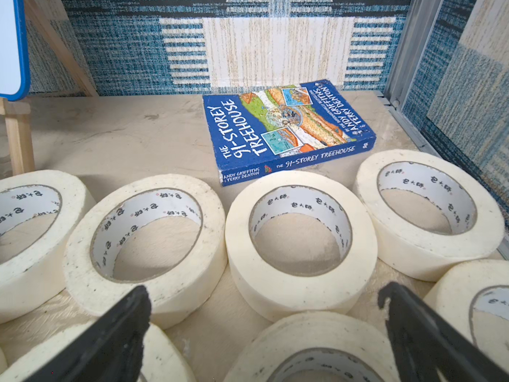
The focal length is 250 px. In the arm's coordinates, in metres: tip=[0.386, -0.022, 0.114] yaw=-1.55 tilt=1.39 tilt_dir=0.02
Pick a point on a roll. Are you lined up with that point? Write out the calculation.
Roll: pixel (420, 251)
Spot straight below the gripper: (269, 361)
Error right in the picture ≈ 0.112 m
Error up in the picture ≈ 0.064 m
Picture right, in the arm's axes = (cos(yaw), sin(yaw)) = (cos(-1.55), sin(-1.55)) = (0.021, -1.000)
Picture up, in the arm's axes = (-sin(yaw), cos(yaw)) = (1.000, 0.021)
Move = error right × picture right + error up × picture up = 0.112 × (0.021, -1.000) + 0.064 × (1.000, 0.021) = (0.066, -0.111) m
New position = tip + move = (0.386, -0.022) + (0.066, -0.111) = (0.452, -0.133) m
Length of the move = √(0.066² + (-0.111)²) = 0.129 m
Lined up (within 0.02 m)? 0.129 ≥ 0.02, so no
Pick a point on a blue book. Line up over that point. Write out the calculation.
Blue book: pixel (281, 128)
Spot straight below the gripper: (269, 361)
Error right in the picture ≈ 0.015 m
Error up in the picture ≈ 0.225 m
Picture right, in the arm's axes = (cos(yaw), sin(yaw)) = (cos(-1.55), sin(-1.55)) = (0.021, -1.000)
Picture up, in the arm's axes = (-sin(yaw), cos(yaw)) = (1.000, 0.021)
Move = error right × picture right + error up × picture up = 0.015 × (0.021, -1.000) + 0.225 × (1.000, 0.021) = (0.225, -0.010) m
New position = tip + move = (0.386, -0.022) + (0.225, -0.010) = (0.611, -0.032) m
Length of the move = √(0.225² + (-0.010)²) = 0.225 m
Already lined up (within 0.02 m)? 0.225 ≥ 0.02, so no
